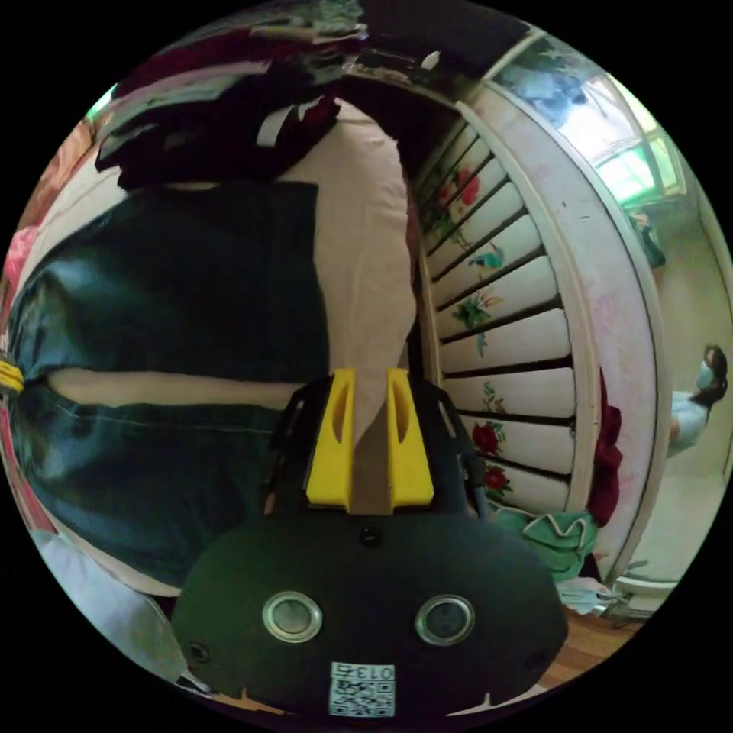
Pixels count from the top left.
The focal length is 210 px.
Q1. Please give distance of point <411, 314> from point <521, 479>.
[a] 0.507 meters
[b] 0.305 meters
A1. [a]

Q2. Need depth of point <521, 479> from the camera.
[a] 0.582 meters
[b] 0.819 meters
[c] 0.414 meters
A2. [c]

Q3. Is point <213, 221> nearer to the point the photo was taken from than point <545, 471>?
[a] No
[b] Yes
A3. [b]

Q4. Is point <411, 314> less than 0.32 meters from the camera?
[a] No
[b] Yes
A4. [b]

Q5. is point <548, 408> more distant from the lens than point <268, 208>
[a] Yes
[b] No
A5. [a]

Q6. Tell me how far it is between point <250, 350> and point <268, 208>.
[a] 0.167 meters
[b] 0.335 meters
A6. [a]

